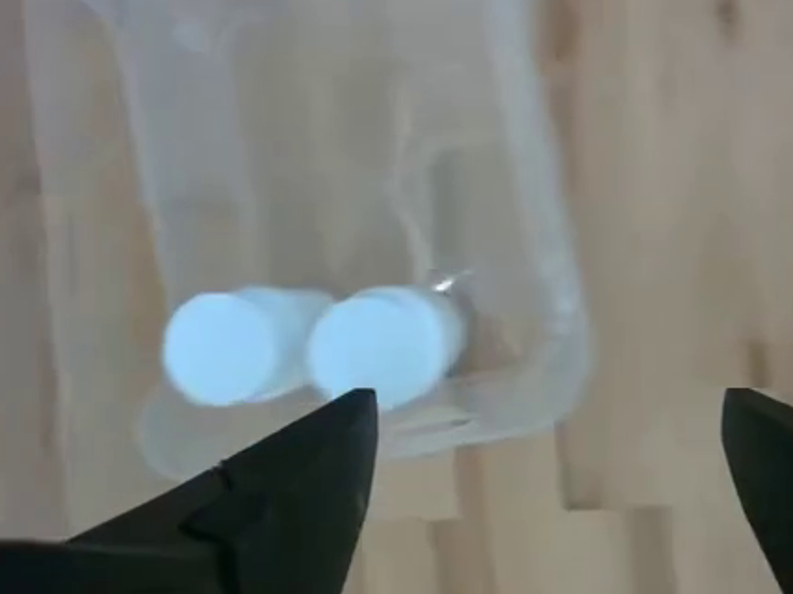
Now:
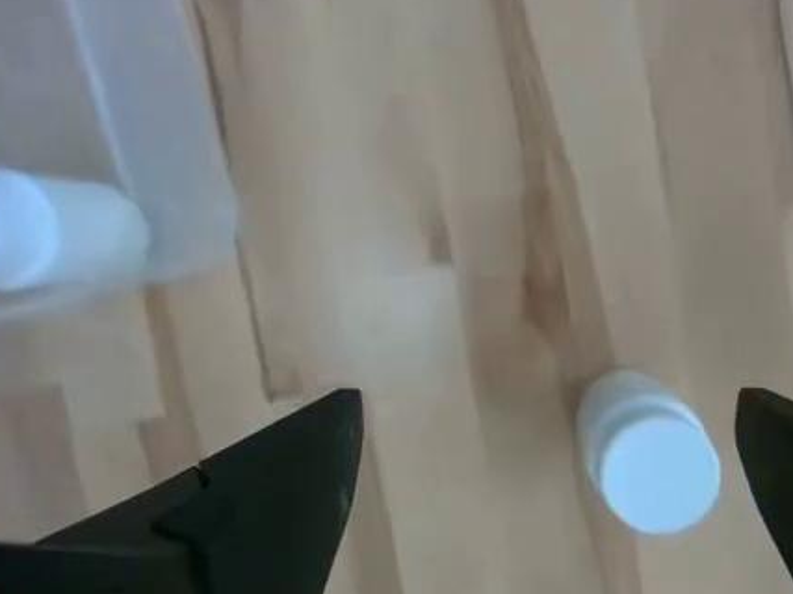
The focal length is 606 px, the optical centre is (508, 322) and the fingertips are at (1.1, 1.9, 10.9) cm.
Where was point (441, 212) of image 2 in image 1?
[761, 337]
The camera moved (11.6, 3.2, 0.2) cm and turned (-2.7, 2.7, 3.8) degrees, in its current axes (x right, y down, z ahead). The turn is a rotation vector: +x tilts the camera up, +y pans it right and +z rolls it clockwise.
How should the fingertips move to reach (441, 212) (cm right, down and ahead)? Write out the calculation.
In image 1: (761, 337)
Lens distortion: small
Corrected for the turn = (761, 337) rotated by (2.7, -2.7, -3.8) degrees = (728, 293)
Shift in x = 728 − 441 = 287 px
Pixels from centre = 728 − 508 = 220 px
Depth = (focal length × move right − pixels from centre × move ahead) ÷ shift = (606 × 11.6 − 220 × 0.2) ÷ 287 = (7029.6 − 44) ÷ 287 = 6985.6 ÷ 287 = 24.3 cm
Right of the camera = (x − centre x) × depth ÷ focal length = (441 − 508) × 24.3 ÷ 606 = -2.7 cm
Down from the camera = (y − centre y) × depth ÷ focal length = (212 − 322) × 24.3 ÷ 606 = -4.4 cm
Offset = (right, down, depth) − fingertips = (-2.7, -4.4, 24.3) − (1.1, 1.9, 10.9) = (-3.8, -6.3, 13.4) cm
Between the fingers? no
